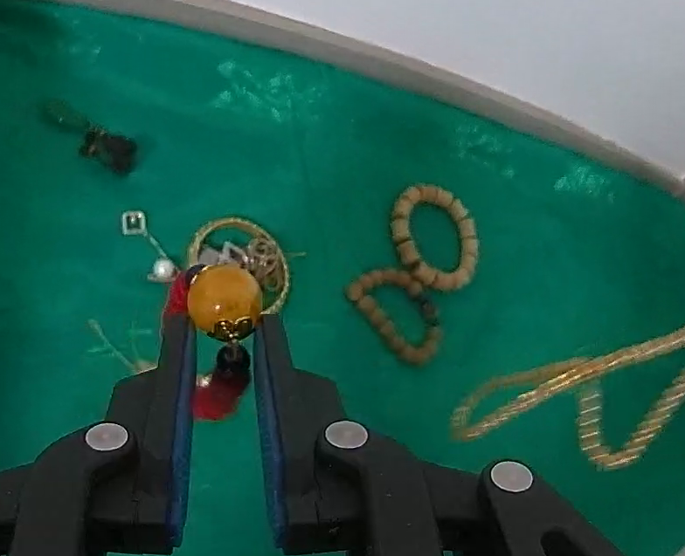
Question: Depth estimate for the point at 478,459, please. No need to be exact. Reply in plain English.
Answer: The point at 478,459 appears at a camera distance of 36 cm.

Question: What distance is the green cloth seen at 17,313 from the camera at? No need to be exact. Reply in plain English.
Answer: As far as I can tell, the green cloth seen at 17,313 is 24 cm from the camera.

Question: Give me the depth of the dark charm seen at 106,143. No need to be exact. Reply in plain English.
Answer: From where the picture was taken, the dark charm seen at 106,143 is about 29 cm away.

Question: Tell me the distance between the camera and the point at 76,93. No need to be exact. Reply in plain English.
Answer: From the viewpoint of this photo, the point at 76,93 is 30 cm away.

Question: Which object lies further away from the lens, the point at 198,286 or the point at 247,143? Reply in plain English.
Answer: Comparing the point at 247,143 and the point at 198,286, the more distant object is the point at 247,143.

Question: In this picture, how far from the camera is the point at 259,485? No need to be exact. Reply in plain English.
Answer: The z-distance from the camera to the point at 259,485 is 28 cm.

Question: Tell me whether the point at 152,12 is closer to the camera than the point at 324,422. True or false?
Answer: False

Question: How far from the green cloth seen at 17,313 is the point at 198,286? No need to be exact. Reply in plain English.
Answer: The actual distance between the point at 198,286 and the green cloth seen at 17,313 is close to 18 cm.

